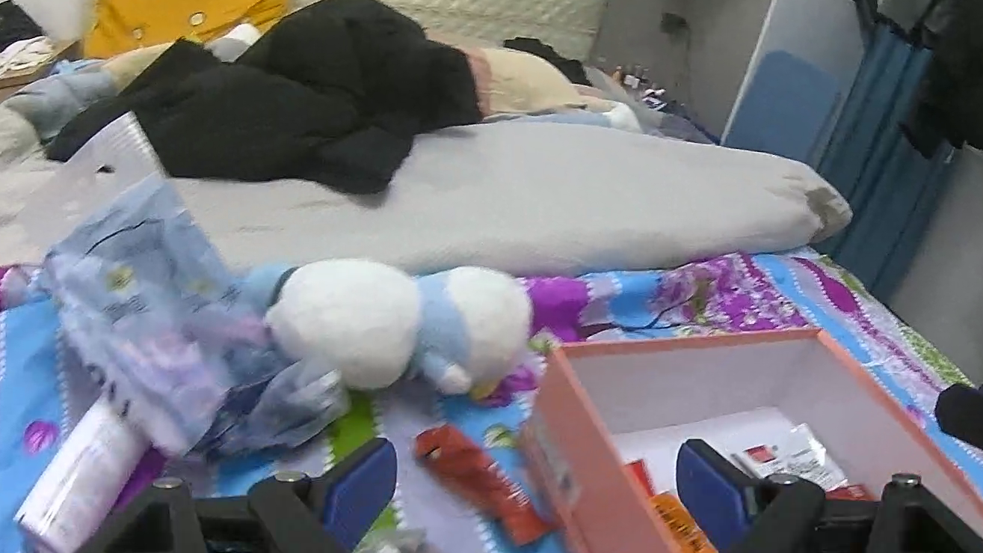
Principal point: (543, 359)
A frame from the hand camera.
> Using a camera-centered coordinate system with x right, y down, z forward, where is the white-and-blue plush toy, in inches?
[-2.7, 0.4, 18.7]
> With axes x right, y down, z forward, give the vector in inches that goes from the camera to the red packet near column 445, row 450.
[-2.8, 4.1, 16.8]
